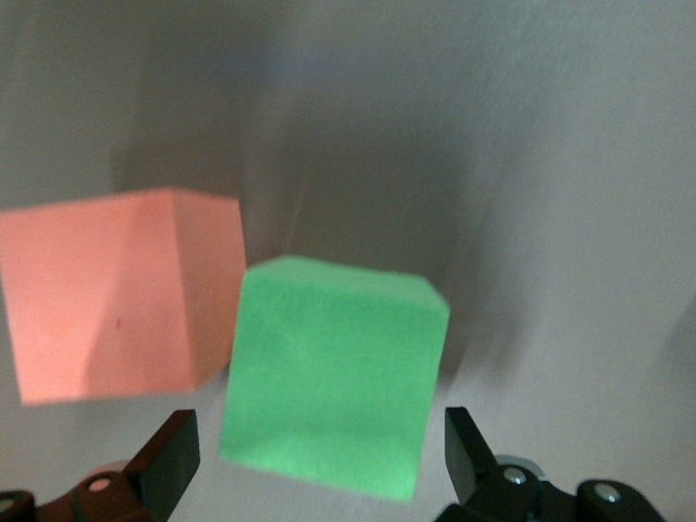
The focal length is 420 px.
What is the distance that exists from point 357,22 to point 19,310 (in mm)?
160

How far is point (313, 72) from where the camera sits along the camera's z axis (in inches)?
6.87

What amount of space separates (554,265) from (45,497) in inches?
9.92

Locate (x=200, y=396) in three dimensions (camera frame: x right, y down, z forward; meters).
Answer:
(-0.067, 0.059, 0.186)

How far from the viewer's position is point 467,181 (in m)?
0.171

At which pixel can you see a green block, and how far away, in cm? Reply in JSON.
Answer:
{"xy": [332, 374], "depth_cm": 11.9}

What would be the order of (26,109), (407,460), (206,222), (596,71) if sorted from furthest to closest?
(26,109) → (596,71) → (206,222) → (407,460)

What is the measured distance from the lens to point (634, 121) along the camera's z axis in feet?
0.538

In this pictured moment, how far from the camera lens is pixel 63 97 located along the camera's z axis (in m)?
0.185

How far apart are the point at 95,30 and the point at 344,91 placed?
11.4 centimetres

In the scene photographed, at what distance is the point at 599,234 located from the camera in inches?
6.59

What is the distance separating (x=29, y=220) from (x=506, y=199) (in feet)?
0.545

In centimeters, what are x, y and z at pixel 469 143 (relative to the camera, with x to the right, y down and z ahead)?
(4.8, -4.9, 17.0)

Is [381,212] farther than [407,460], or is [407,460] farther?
[381,212]

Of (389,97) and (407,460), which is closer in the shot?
(407,460)

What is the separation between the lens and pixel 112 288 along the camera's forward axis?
0.124 m

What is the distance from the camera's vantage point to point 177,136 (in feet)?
0.594

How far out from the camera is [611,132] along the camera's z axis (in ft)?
0.541

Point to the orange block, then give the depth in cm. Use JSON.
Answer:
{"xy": [120, 311], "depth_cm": 12.5}
